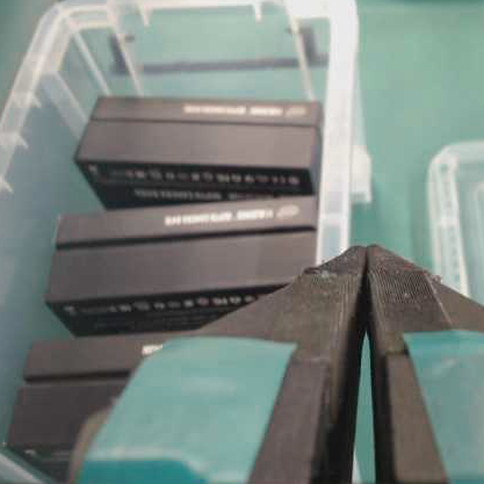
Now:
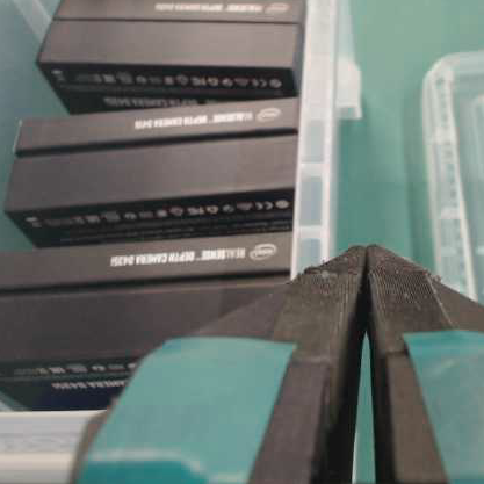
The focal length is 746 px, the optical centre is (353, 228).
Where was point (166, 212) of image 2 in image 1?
[193, 303]
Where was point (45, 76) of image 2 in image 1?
[82, 172]
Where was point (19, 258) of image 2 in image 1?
[58, 346]
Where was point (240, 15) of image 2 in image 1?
[262, 118]
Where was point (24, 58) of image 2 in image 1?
[63, 156]
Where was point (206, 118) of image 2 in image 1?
[230, 216]
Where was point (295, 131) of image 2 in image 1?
[312, 228]
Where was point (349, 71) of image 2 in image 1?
[361, 158]
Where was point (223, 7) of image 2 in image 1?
[246, 110]
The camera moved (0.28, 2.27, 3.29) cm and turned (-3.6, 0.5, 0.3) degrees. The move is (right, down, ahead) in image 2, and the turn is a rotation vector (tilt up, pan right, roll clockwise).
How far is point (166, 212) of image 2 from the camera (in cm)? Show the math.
Match in image 1: (193, 303)
Lens distortion: small
Corrected for the turn = (193, 303) rotated by (3.6, -0.5, -0.3) degrees = (187, 257)
Disparity in y = 257 - 212 = 45 px
Pixels from centre = 257 - 228 = 29 px
Depth = (focal length * move down - pixels from centre * move ahead) / disparity = (746 * 2.27 - 29 * 3.29) / 45 = (1693.42 - 95.41) / 45 = 1598.01 / 45 = 35.5 cm
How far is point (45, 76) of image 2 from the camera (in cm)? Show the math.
Match in image 1: (82, 172)
Lens distortion: small
Corrected for the turn = (82, 172) rotated by (3.6, -0.5, -0.3) degrees = (72, 126)
Disparity in y = 126 - 76 = 50 px
Pixels from centre = 126 - 228 = -102 px
Depth = (focal length * move down - pixels from centre * move ahead) / disparity = (746 * 2.27 - (-102) * 3.29) / 50 = (1693.42 - (-335.58)) / 50 = 2029 / 50 = 40.6 cm
